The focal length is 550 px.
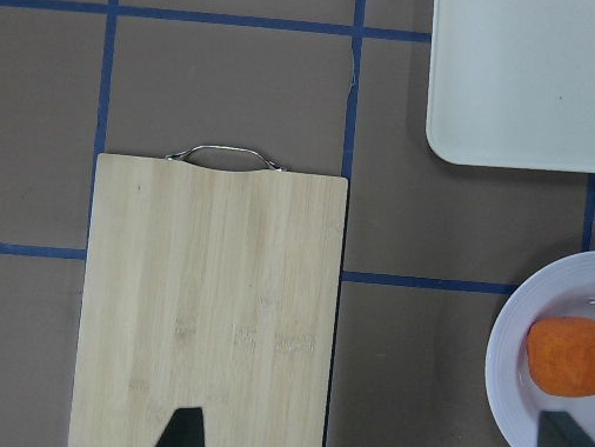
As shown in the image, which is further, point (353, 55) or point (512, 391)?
point (353, 55)

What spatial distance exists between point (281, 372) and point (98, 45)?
36.4 centimetres

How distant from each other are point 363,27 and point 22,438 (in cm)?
52.2

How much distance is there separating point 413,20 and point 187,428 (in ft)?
1.620

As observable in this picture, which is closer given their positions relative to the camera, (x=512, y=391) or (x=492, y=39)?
(x=512, y=391)

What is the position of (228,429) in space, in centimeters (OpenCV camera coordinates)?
(-6.6, 19.8, 51.8)

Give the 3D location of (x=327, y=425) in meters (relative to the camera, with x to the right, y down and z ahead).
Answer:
(0.029, 0.197, 0.527)

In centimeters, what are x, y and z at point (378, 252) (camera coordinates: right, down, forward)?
(7.9, 2.8, 53.1)

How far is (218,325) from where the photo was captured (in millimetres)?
520

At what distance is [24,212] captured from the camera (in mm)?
540

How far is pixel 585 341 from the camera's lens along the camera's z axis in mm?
461

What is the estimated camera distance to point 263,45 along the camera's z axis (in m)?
0.540

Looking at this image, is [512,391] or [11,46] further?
[11,46]

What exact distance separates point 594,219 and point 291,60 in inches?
13.22

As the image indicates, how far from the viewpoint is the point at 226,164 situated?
1.755 feet

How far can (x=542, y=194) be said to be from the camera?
0.529 m

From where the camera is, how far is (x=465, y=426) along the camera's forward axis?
1.721 ft

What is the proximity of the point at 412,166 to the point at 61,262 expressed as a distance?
1.164ft

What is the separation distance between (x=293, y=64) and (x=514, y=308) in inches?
12.35

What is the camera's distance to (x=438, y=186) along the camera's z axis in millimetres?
531

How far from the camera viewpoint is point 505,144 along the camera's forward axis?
20.82 inches
